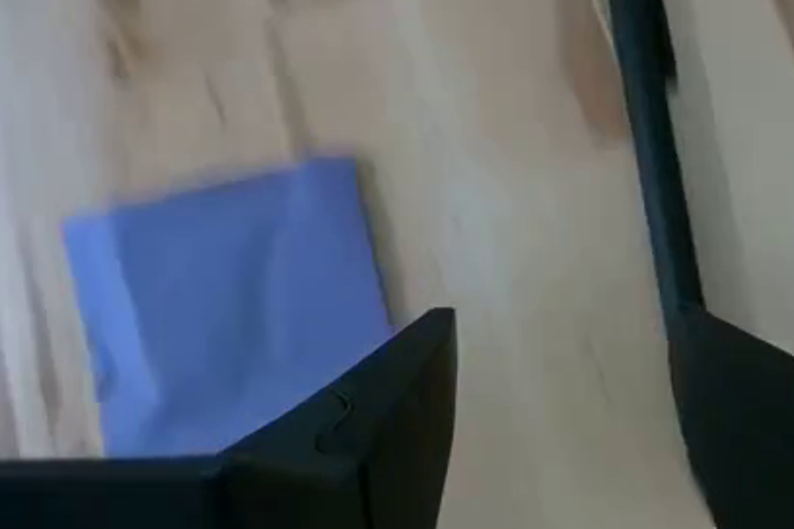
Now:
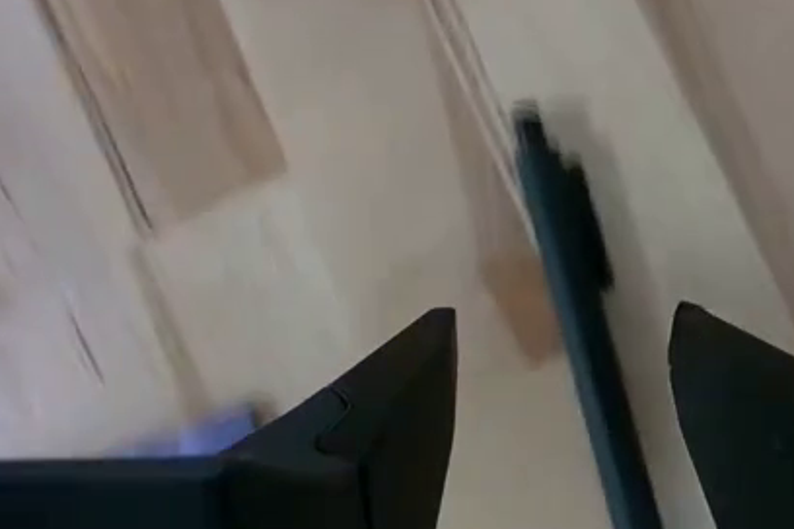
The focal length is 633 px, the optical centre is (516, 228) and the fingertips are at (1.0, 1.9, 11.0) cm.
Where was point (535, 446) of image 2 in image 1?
[596, 218]
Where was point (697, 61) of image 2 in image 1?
out of view
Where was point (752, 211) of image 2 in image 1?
out of view
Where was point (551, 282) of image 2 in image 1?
[624, 79]
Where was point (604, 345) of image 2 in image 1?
[666, 139]
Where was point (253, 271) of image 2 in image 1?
[369, 48]
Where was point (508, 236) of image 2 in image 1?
[590, 40]
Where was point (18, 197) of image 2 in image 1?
out of view
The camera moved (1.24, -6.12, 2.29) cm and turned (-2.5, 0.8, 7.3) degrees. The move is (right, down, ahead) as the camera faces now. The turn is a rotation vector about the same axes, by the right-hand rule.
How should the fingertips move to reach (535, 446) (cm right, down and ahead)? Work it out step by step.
Same point in image 1: (596, 218)
Lens distortion: small
With the camera's turn undone = (596, 218) rotated by (2.5, -0.8, -7.3) degrees = (584, 181)
Shift in y = 181 − 446 = -265 px
Pixels from centre = 181 − 228 = -47 px
Depth = (focal length × move down − pixels from centre × move ahead) ÷ shift = (633 × (-6.12) − (-47) × 2.29) ÷ (-265) = (-3873.96 − (-107.63)) ÷ (-265) = -3766.33 ÷ (-265) = 14.2 cm
Right of the camera = (x − centre x) × depth ÷ focal length = (535 − 516) × 14.2 ÷ 633 = 0.4 cm
Down from the camera = (y − centre y) × depth ÷ focal length = (446 − 228) × 14.2 ÷ 633 = 4.9 cm
Offset = (right, down, depth) − fingertips = (0.4, 4.9, 14.2) − (1.0, 1.9, 11.0) = (-0.6, 3.0, 3.2) cm
Between the fingers? no
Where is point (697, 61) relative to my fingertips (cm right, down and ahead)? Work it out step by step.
Same point in image 1: out of view, so can't triangulate
Depth by eye ≈ 14.3 cm
Right of the camera = (x − centre x) × depth ÷ focal length = (697 − 516) × 14.3 ÷ 633 = 4.1 cm
Down from the camera = (y − centre y) × depth ÷ focal length = (61 − 228) × 14.3 ÷ 633 = -3.8 cm
Offset = (right, down, depth) − fingertips = (4.1, -3.8, 14.3) − (1.0, 1.9, 11.0) = (3.1, -5.7, 3.3) cm
Between the fingers? no
